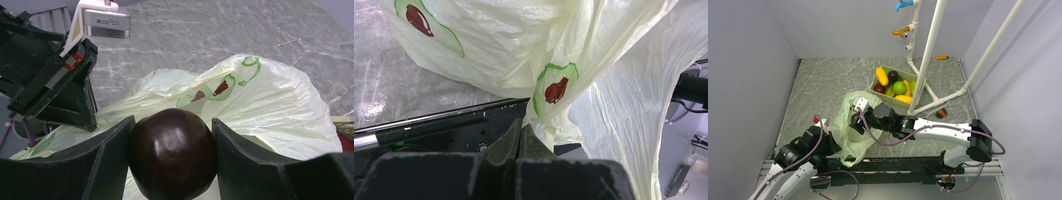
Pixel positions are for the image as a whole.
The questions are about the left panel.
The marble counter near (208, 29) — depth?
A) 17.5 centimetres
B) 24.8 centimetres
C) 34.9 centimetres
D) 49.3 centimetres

D

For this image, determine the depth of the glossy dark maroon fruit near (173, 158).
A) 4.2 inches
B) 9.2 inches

A

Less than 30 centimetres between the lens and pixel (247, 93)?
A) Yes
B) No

A

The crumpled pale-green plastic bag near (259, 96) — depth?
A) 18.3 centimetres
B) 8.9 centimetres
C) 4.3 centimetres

A

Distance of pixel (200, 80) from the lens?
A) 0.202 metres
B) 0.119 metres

A

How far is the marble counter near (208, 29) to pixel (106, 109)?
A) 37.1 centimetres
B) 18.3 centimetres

A

